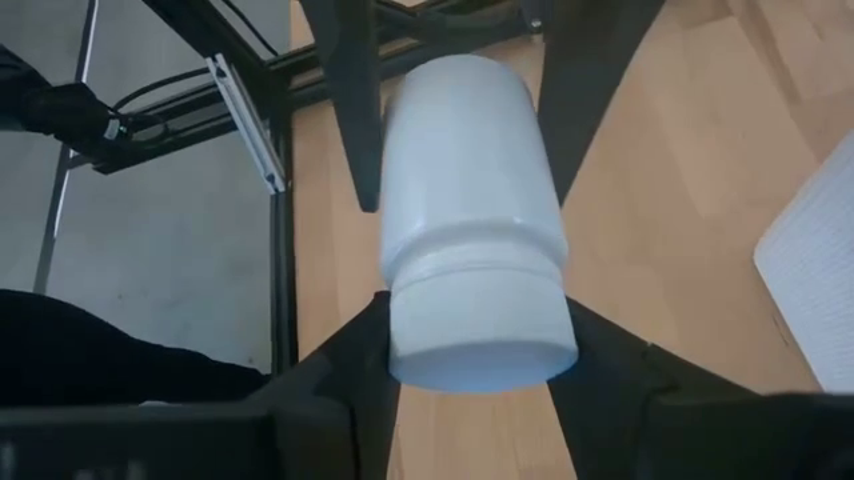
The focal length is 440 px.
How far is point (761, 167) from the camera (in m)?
0.349
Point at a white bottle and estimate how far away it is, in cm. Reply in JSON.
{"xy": [475, 251], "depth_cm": 7.8}
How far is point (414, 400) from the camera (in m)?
0.375
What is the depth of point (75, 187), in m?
1.668
